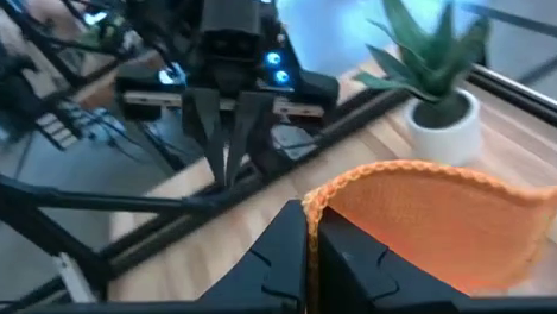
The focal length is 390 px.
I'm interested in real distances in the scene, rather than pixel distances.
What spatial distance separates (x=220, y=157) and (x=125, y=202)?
0.37 m

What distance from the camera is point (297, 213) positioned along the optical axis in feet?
0.31

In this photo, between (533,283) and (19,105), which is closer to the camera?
(533,283)

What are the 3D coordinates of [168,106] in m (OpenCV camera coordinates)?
(-0.092, -0.042, 0.320)

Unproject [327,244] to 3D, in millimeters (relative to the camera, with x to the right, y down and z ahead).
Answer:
(10, 19, 83)

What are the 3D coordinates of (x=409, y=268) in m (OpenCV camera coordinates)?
(0.023, 0.020, 0.068)

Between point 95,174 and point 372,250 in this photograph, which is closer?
point 372,250

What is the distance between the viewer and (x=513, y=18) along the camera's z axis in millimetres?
2071

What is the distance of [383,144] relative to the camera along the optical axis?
2.123 feet

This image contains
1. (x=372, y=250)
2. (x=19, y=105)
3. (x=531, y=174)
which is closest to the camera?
(x=372, y=250)

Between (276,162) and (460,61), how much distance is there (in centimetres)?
34.0

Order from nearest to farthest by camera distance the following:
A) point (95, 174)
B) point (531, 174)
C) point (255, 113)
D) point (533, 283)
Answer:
point (255, 113) → point (533, 283) → point (531, 174) → point (95, 174)

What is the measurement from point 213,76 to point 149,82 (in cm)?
5.0

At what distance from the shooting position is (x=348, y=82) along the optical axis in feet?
2.62

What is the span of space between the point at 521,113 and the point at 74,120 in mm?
1587

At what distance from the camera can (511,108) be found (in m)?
0.58

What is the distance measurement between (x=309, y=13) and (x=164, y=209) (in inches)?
110.53

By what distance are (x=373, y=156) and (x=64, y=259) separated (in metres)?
0.53

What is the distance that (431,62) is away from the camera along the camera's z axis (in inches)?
19.25

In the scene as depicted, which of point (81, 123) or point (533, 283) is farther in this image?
point (81, 123)

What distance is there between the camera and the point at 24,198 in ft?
1.81

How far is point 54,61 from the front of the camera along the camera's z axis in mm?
1583

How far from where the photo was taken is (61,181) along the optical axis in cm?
279.4
